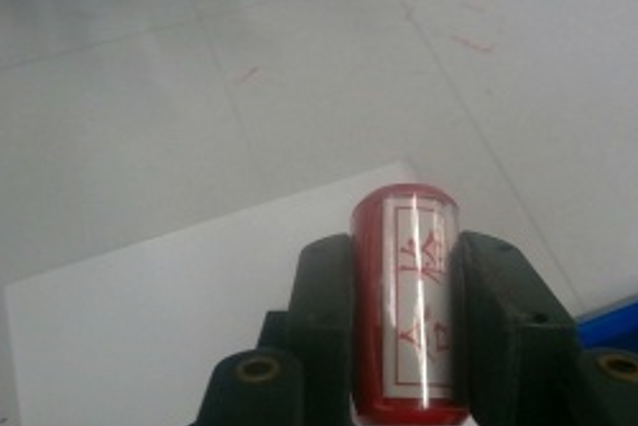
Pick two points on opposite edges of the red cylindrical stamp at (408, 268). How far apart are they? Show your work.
Physical size ≈ 4.0 cm
Endpoints: (407, 184), (411, 424)
Size in the image = √((411 - 407)² + (424 - 184)²) = 240 px
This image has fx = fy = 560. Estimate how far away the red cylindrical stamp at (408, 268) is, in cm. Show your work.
Depth = focal length · physical size / size in the image = 560 · 4.0 / 240 = 9.3 cm
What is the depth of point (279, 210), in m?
0.209
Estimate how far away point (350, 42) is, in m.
0.248
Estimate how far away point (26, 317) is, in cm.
18.8
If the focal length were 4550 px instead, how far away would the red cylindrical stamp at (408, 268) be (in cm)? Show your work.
Depth = focal length · physical size / size in the image = 4550 · 4.0 / 240 = 75.8 cm
